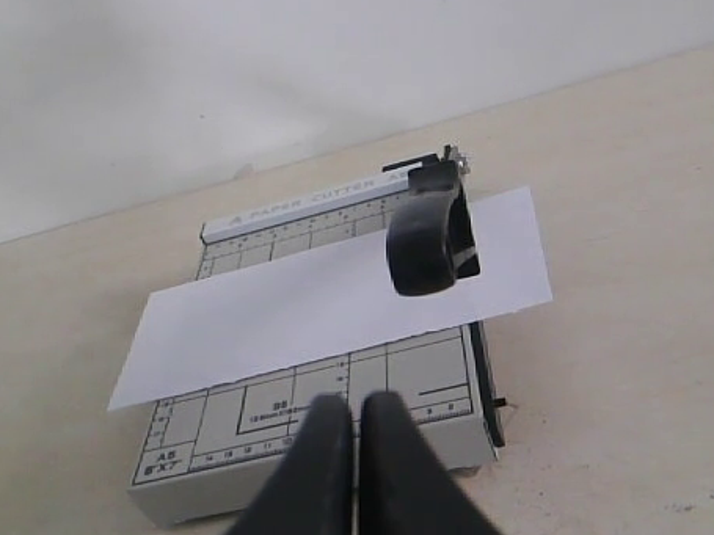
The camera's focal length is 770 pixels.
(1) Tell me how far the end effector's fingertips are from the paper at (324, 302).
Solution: Approximately 32.5 cm.
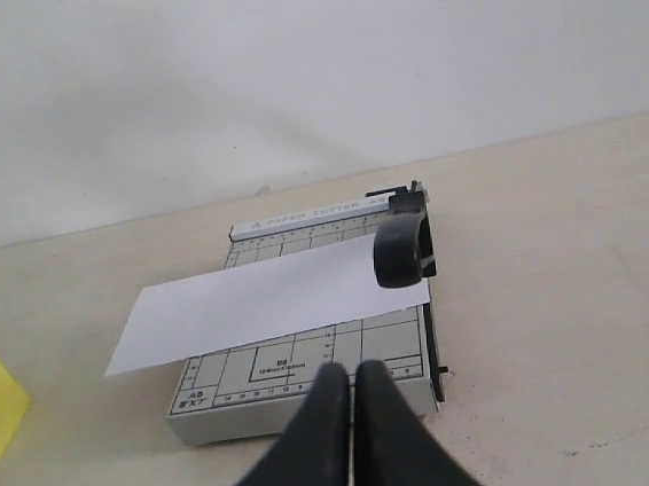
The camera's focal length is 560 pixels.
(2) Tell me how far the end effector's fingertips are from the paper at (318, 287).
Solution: Approximately 32.8 cm.
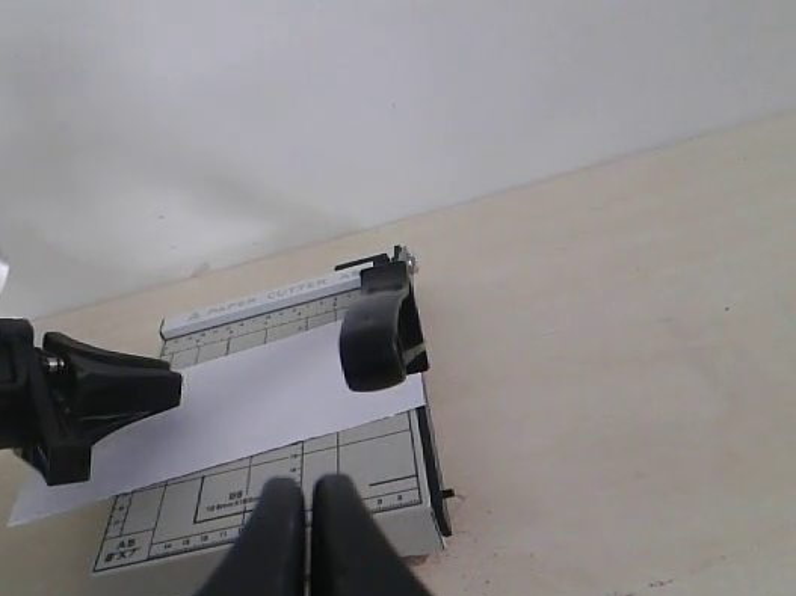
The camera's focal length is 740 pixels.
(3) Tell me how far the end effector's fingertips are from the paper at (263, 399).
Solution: Approximately 32.8 cm.
